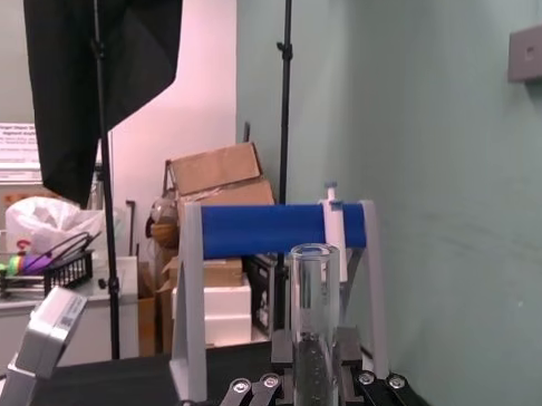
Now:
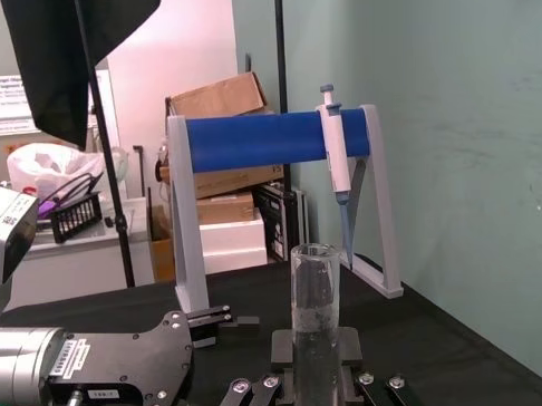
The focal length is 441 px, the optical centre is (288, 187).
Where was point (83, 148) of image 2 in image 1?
[83, 208]
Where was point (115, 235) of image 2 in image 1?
[106, 297]
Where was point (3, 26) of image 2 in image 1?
[15, 77]
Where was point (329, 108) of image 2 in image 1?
[332, 204]
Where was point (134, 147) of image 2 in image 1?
[127, 202]
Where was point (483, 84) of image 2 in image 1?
[470, 182]
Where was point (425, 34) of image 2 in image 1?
[418, 130]
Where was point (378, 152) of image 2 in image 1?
[374, 245]
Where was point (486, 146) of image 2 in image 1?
[472, 240]
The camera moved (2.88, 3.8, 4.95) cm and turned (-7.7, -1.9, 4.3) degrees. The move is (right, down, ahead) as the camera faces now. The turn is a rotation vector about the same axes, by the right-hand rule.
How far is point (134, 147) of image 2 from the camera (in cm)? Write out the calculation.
Match in image 1: (127, 202)
Lens distortion: small
Corrected for the turn = (127, 202) rotated by (7.7, 1.9, -4.3) degrees = (142, 154)
Parallax in x = 142 - 134 = 8 px, too small to triangulate
Estimated depth ≈ 256.1 cm
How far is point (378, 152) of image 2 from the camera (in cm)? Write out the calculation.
Match in image 1: (374, 245)
Lens distortion: small
Corrected for the turn = (374, 245) rotated by (7.7, 1.9, -4.3) degrees = (390, 179)
Parallax in y = 179 - 152 = 27 px
Pixels from centre = 179 - 187 = -8 px
Depth = (focal length * move down - pixels from centre * move ahead) / parallax = (441 * 3.8 - (-8) * 4.95) / 27 = (1675.8 - (-39.6)) / 27 = 1715.4 / 27 = 63.5 cm
